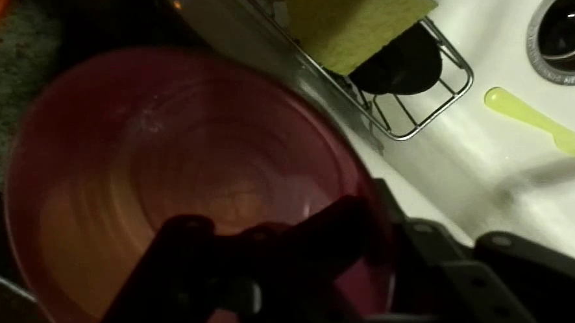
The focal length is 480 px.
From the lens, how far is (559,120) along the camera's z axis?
508 millimetres

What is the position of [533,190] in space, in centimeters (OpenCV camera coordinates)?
(27.2, 3.2, 53.9)

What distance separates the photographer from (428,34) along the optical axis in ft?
1.025

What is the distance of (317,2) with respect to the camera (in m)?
0.278

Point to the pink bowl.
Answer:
[215,144]

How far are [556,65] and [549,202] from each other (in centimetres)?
15.7

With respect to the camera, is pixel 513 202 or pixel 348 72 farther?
pixel 513 202

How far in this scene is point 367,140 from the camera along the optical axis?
1.052 feet

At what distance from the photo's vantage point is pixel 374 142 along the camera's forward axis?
1.089 feet

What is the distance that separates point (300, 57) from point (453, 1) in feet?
0.721

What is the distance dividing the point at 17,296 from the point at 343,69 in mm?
223

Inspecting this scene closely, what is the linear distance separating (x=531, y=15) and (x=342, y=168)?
39.0cm

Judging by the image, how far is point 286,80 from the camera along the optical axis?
11.01 inches

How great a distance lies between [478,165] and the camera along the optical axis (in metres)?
0.516

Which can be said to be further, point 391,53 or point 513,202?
point 513,202

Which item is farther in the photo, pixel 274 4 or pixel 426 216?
pixel 426 216

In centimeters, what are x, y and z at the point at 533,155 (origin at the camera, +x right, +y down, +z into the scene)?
(26.4, -0.6, 52.3)

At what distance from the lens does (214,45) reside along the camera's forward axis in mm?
255
